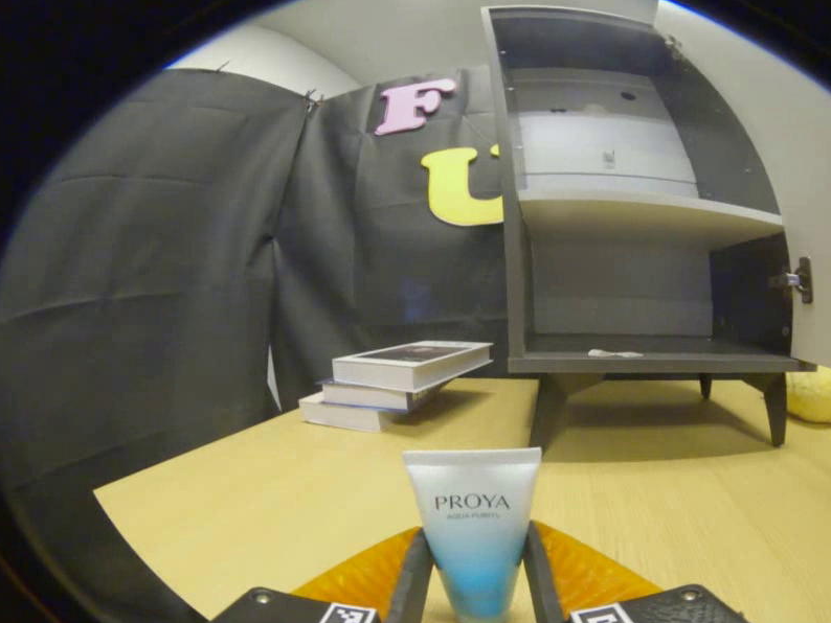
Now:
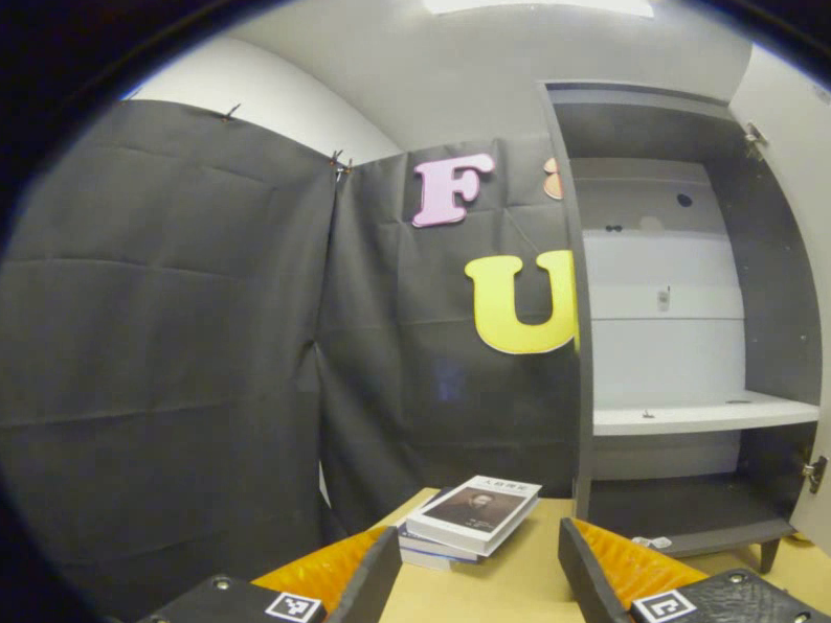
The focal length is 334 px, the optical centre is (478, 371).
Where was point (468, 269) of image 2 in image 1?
[424, 160]
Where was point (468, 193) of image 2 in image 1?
[429, 107]
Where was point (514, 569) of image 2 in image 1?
[457, 429]
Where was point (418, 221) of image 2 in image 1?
[380, 130]
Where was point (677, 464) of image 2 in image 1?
[641, 318]
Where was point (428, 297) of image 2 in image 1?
[384, 187]
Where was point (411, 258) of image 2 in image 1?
[371, 158]
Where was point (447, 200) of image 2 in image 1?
[409, 113]
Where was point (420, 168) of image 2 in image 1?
[386, 93]
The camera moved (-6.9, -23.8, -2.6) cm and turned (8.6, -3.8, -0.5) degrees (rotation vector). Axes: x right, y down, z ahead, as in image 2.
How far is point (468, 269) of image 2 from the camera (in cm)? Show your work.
Match in image 1: (424, 160)
Lens distortion: too large to triangulate
Depth ≈ 91.4 cm
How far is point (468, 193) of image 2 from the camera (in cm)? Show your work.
Match in image 1: (429, 107)
Lens distortion: too large to triangulate
Depth ≈ 93.1 cm
